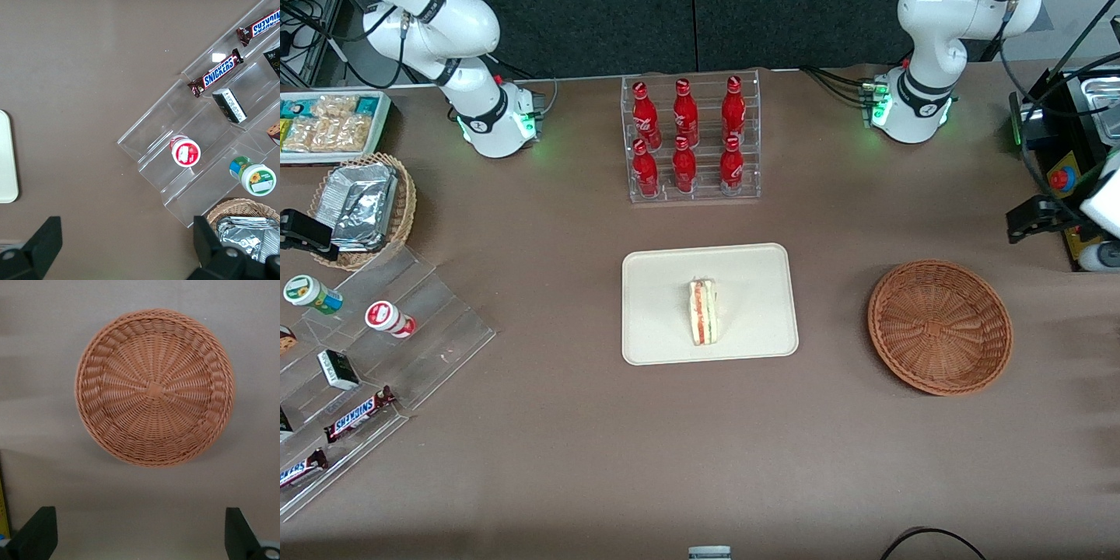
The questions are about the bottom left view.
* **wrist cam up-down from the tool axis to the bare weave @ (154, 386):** Up 4.9cm.
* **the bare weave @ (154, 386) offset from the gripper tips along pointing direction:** 42.0cm.
